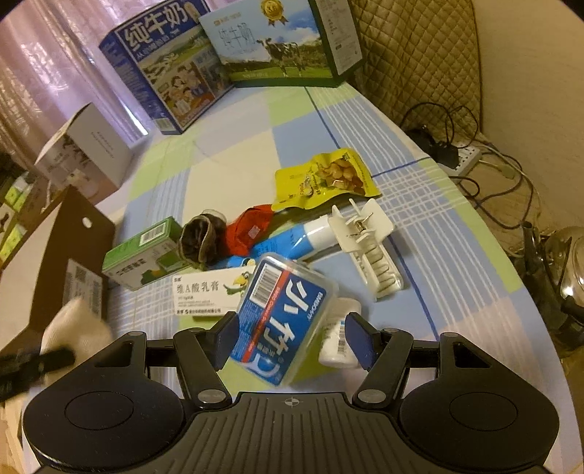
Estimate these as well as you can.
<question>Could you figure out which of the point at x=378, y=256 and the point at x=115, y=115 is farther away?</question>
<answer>The point at x=115, y=115.</answer>
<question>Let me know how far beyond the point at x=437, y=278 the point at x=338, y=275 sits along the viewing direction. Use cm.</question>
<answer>3.2 cm.</answer>
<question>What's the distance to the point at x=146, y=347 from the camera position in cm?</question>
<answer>7.8 cm.</answer>
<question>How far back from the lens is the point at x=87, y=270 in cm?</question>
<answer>29.0 cm.</answer>
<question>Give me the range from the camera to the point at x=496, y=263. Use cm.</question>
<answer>17.8 cm.</answer>
